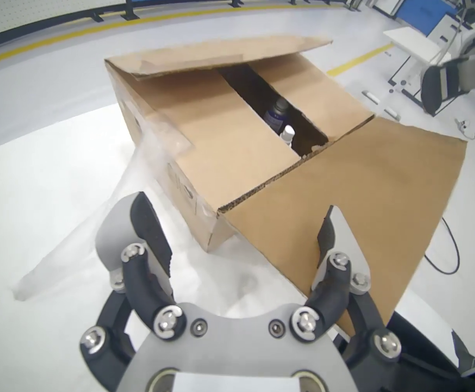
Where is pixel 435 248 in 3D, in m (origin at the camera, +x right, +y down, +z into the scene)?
(1.286, 0.341, 1.111)

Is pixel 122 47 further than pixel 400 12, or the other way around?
pixel 400 12

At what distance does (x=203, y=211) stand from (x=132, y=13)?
8.148 feet

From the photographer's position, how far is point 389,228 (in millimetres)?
160

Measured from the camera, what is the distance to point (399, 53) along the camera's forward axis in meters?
2.915

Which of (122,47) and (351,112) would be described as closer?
(351,112)

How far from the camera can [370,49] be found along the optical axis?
8.803 feet

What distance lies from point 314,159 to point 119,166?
1.060 feet

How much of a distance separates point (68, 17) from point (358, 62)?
318.3 centimetres

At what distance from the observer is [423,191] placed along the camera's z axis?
19.2 centimetres

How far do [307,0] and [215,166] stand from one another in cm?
440.4

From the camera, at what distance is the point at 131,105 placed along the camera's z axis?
8.10 inches

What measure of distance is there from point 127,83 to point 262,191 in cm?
19.4

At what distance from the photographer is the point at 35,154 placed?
1.001ft

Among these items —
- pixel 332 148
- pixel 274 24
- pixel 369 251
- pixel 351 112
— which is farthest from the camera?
pixel 274 24

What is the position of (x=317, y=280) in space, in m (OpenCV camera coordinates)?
(0.039, 0.041, 0.088)

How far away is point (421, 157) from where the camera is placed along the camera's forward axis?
22.9 centimetres

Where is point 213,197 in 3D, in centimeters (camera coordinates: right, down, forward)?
(-2.1, 0.1, 16.0)

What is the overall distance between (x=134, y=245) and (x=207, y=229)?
12.1 cm

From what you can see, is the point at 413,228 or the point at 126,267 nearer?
the point at 126,267

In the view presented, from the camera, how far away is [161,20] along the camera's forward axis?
1.744 metres

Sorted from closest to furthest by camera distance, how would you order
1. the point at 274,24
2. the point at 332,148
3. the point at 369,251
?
the point at 369,251 → the point at 332,148 → the point at 274,24

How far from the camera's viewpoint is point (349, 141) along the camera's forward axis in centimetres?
23.3
